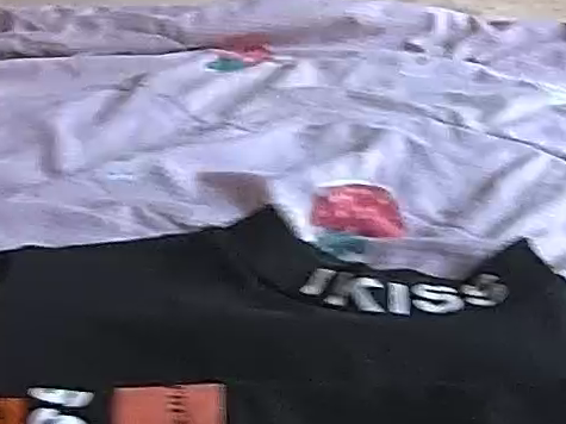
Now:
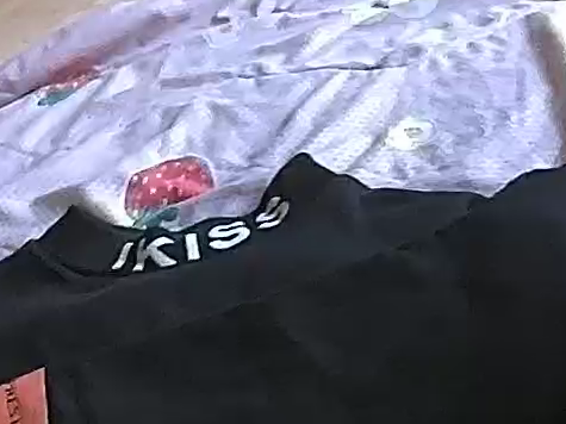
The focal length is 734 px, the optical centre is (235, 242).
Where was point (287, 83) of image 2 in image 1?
[486, 145]
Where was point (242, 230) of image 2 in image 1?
[453, 299]
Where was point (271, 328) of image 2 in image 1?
[478, 421]
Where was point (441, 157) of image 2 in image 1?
out of view
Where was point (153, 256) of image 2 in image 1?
[355, 295]
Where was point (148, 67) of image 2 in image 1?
[332, 70]
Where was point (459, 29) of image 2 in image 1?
out of view
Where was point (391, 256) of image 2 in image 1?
out of view
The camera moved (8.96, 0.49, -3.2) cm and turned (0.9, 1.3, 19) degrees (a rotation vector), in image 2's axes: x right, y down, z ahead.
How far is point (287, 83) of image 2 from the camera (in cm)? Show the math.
Match in image 1: (486, 145)
Lens distortion: too large to triangulate
Depth ≈ 50.0 cm
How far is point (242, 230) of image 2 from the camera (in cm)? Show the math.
Match in image 1: (453, 299)
Lens distortion: too large to triangulate
Depth ≈ 35.6 cm
